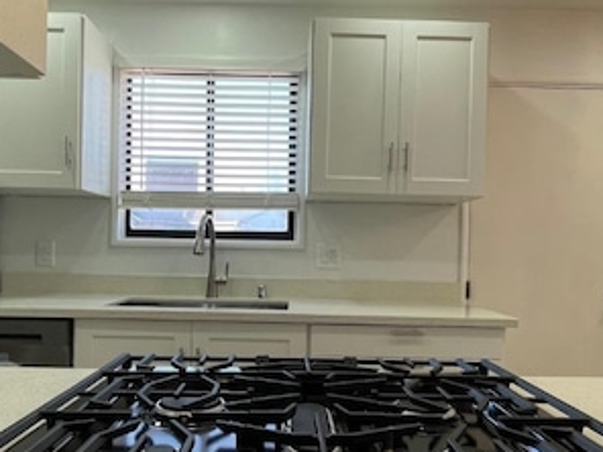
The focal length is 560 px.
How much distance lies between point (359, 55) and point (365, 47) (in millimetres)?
42

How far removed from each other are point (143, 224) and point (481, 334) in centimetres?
166

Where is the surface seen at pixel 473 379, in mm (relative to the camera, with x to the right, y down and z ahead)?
(276, 249, 887)

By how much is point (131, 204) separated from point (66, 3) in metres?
1.02

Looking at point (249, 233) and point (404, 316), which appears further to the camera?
point (249, 233)

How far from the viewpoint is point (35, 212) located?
2690 mm

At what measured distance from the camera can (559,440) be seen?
63cm

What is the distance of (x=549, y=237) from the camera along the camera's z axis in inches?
109

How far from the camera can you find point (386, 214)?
2.74m

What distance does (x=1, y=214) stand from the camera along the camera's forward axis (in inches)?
105

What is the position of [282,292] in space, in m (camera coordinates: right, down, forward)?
(-0.09, 0.33, 2.69)

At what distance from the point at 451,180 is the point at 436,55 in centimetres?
53

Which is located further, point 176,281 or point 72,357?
point 176,281

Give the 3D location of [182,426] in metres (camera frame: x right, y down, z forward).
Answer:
(-0.14, 0.23, 0.62)

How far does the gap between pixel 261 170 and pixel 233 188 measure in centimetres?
17

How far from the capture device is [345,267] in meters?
2.73

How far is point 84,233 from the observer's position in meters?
2.70

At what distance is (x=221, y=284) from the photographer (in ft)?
8.80

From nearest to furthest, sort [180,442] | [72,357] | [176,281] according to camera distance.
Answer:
[180,442], [72,357], [176,281]

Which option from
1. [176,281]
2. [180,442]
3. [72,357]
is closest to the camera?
[180,442]

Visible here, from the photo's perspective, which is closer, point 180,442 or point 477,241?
point 180,442

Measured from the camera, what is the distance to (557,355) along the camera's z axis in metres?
2.75

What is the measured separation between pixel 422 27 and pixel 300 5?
0.66 metres
